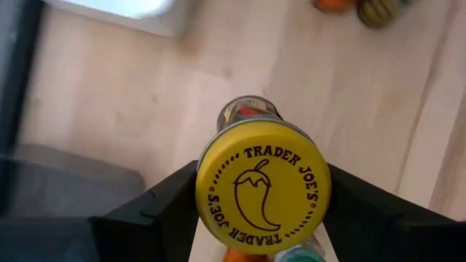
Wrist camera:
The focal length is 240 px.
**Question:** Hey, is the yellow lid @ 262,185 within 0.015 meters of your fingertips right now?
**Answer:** No.

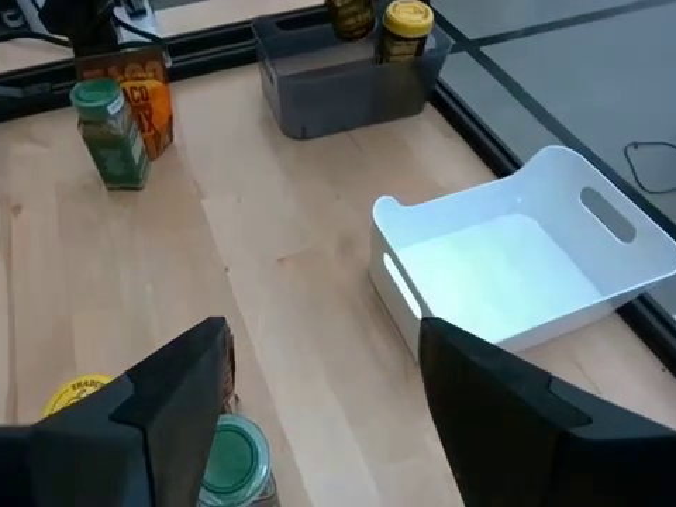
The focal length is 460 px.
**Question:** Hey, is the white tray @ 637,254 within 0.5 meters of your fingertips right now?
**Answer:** Yes.

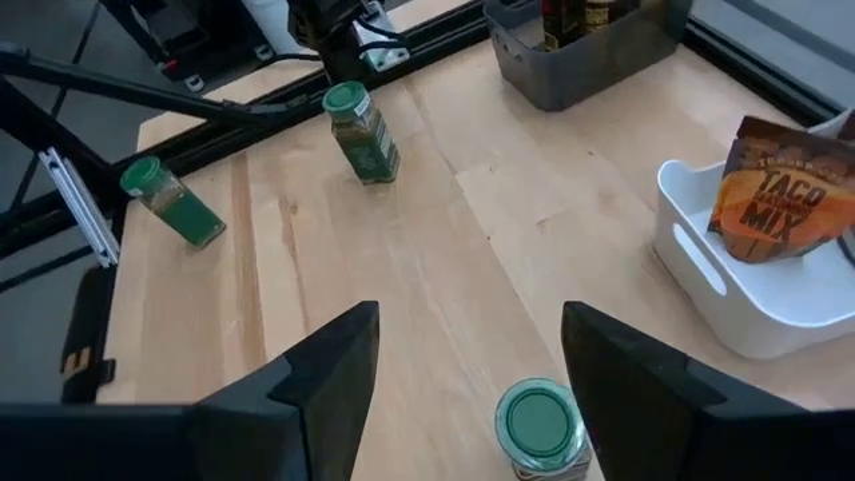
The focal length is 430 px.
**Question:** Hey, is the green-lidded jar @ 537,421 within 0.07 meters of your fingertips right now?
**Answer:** No.

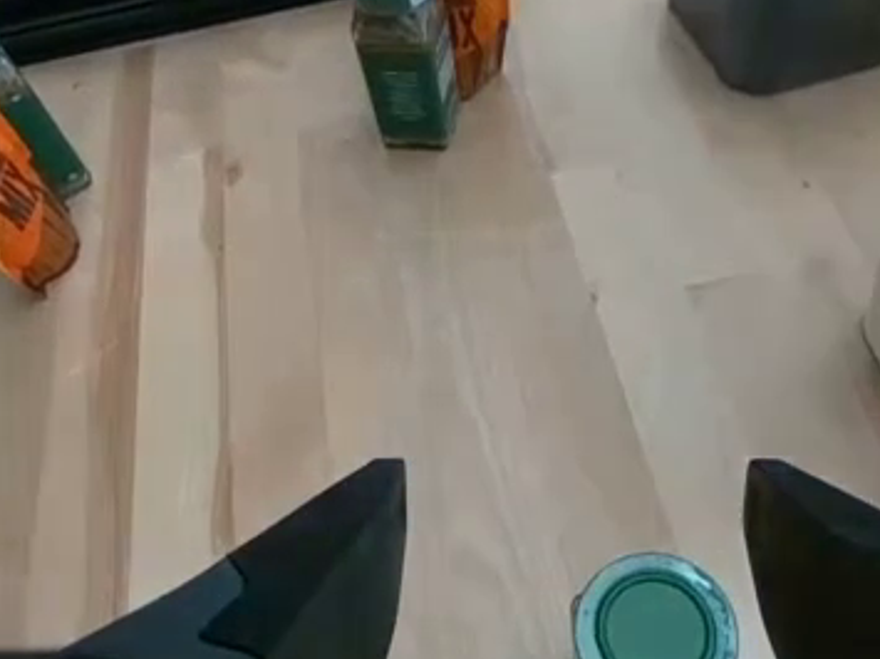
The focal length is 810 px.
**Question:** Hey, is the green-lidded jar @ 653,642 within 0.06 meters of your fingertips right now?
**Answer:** No.

